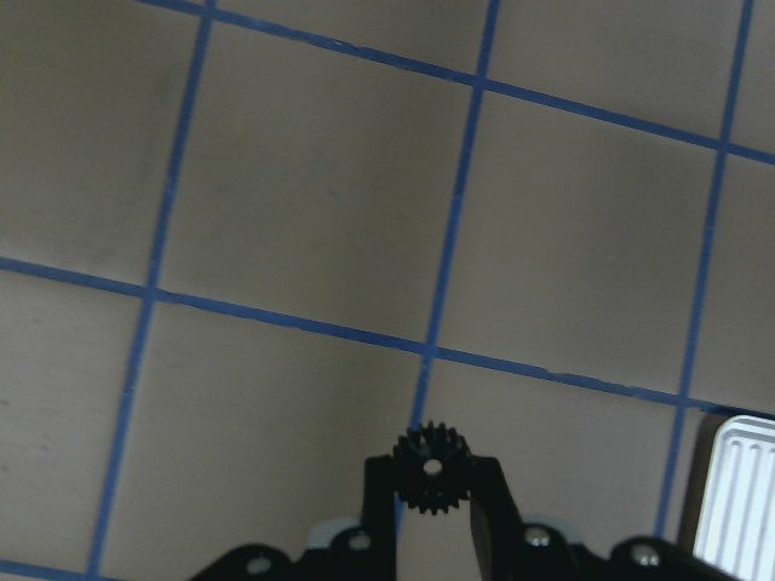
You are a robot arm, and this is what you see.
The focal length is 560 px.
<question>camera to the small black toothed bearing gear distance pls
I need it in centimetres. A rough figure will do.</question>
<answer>about 15 cm</answer>
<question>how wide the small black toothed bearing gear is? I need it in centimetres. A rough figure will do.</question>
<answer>about 2 cm</answer>
